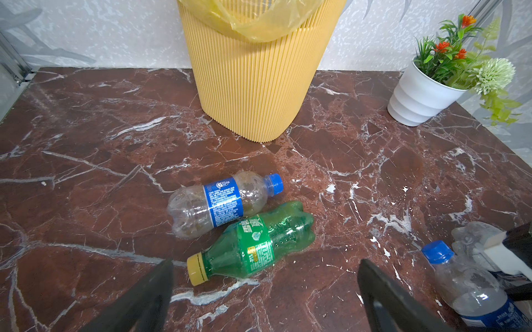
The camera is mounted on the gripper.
In this shot, the vertical image direction of the yellow ribbed bin seen at (253, 80) with respect to the green bottle is up.
In image coordinates, the gripper lies on the following side of the yellow ribbed bin seen at (253, 80): right.
The correct sideways move for the gripper to line up with the green bottle is to the right.
